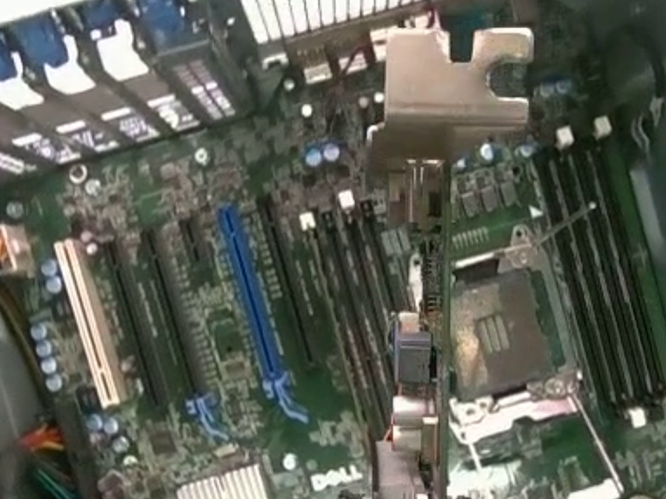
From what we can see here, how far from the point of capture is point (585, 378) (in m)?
0.349

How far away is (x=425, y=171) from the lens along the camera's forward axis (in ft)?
0.462

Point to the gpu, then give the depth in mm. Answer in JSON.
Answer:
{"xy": [409, 412], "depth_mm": 147}

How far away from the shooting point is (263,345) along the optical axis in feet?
1.138

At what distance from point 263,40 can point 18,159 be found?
12.7 cm

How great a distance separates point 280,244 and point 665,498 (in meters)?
0.245

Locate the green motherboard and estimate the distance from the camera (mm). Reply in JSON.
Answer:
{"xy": [192, 430], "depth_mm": 354}

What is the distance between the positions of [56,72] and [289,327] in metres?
0.162

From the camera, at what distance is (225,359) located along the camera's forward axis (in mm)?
356

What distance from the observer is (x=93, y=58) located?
256mm

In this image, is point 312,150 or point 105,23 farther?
point 312,150

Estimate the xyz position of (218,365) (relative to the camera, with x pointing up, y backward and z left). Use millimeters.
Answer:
(-61, -355, 59)

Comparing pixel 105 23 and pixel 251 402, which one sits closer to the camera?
pixel 105 23

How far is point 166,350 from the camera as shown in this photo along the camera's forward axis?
1.172 ft

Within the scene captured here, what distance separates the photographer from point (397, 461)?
0.149 meters

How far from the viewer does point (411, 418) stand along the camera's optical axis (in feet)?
0.481

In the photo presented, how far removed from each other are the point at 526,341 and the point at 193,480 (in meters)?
0.188

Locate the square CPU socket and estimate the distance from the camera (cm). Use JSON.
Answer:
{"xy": [505, 334], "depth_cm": 35.1}

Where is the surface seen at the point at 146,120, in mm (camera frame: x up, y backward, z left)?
(59, -329, 86)

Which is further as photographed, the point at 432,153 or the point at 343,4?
the point at 343,4
